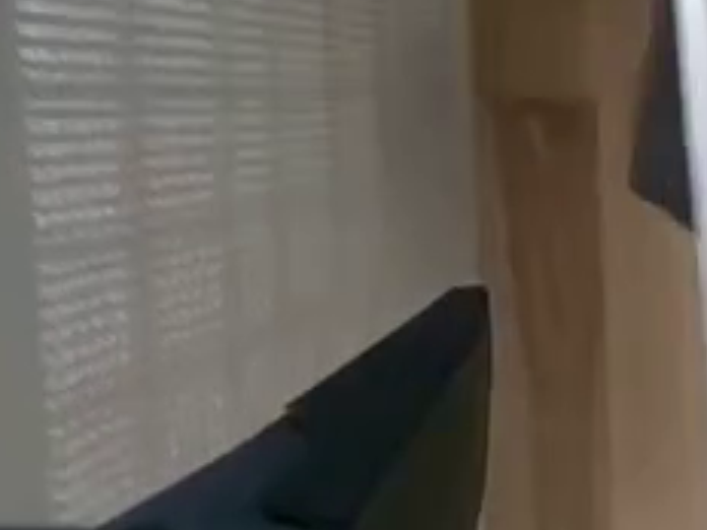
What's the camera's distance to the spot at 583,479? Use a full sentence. In camera coordinates, the spot at 583,479 has a depth of 0.337 m.
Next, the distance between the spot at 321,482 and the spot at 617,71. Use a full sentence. Measured in 3D, the distance from the spot at 321,482 to the spot at 617,71 is 0.258 m.
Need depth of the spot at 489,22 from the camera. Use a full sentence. The camera is separated from the spot at 489,22 by 0.319 m.
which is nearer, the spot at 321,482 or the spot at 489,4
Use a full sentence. When the spot at 321,482 and the spot at 489,4 are compared by distance to the camera, the closer is the spot at 321,482.
